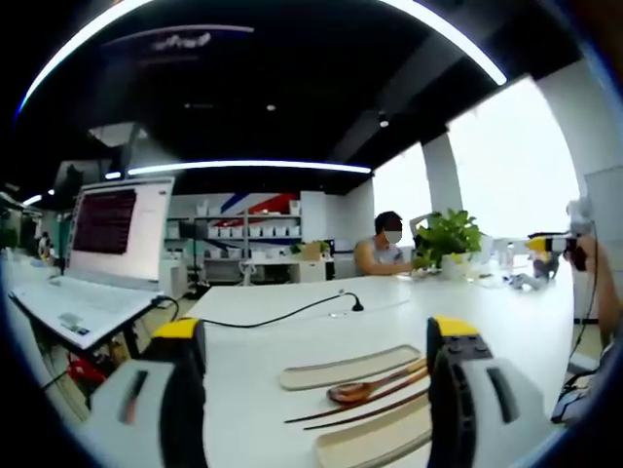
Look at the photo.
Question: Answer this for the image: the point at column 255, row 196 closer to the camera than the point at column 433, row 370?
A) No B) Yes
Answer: A

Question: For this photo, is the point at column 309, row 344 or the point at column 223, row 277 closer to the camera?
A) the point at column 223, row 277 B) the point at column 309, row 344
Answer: B

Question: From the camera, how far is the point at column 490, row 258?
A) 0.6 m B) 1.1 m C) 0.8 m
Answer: B

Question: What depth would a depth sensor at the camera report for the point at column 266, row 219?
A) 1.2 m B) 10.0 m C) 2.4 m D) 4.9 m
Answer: D

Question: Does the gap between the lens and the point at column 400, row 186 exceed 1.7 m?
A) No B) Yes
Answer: B

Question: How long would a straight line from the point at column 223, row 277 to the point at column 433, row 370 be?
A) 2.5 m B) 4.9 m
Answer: B

